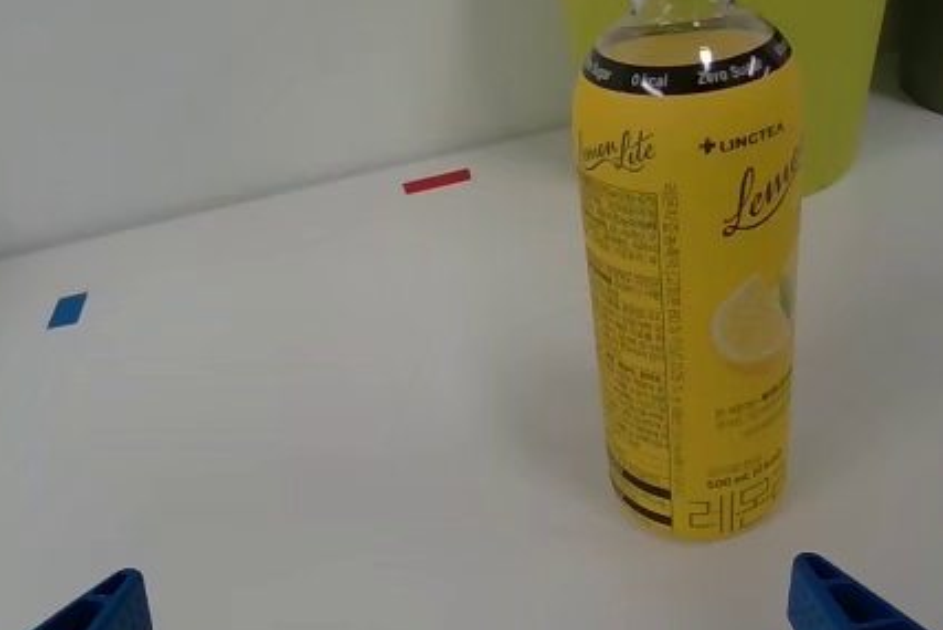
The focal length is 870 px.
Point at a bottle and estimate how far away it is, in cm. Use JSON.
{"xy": [687, 138], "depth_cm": 21.7}
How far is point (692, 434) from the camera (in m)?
0.274
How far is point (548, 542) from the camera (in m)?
0.319
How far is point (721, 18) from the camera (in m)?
0.217
